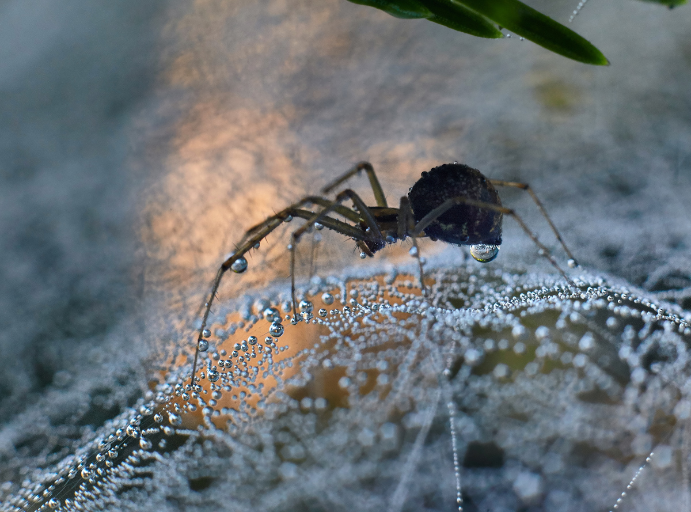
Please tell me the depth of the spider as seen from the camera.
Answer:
20 millimeters, roughly.
